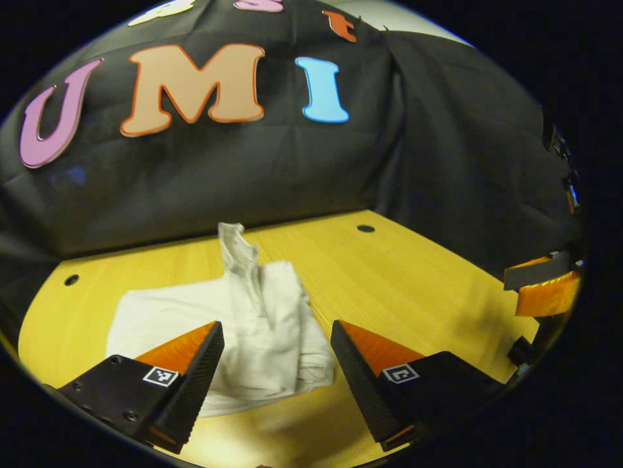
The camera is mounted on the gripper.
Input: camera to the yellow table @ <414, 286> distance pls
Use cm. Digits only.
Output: 37.9
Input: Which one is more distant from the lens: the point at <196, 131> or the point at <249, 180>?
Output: point at <249, 180>
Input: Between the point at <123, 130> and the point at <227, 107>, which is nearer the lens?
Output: point at <123, 130>
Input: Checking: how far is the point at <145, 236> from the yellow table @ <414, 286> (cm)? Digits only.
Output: 63.3
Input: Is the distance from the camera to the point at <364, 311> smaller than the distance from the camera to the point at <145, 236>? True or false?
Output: true
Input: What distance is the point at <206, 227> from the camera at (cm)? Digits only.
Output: 47.3
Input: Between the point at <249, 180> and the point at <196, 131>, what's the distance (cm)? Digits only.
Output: 18.9
